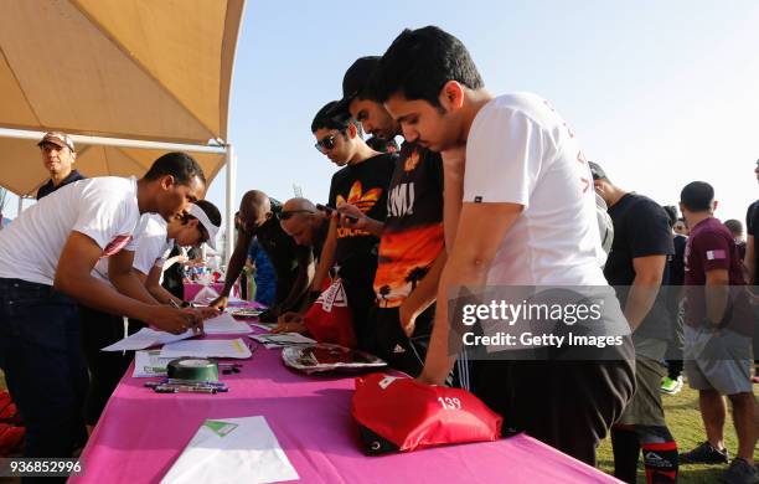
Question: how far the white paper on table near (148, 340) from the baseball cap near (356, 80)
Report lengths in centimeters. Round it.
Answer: About 110 cm

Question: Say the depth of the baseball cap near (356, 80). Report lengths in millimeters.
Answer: About 1954 mm

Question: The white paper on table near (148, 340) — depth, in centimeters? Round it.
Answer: About 185 cm

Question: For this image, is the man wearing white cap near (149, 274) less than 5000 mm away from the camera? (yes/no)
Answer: Yes

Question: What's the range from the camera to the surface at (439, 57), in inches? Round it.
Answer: About 48 in

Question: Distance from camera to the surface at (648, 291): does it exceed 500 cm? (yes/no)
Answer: No

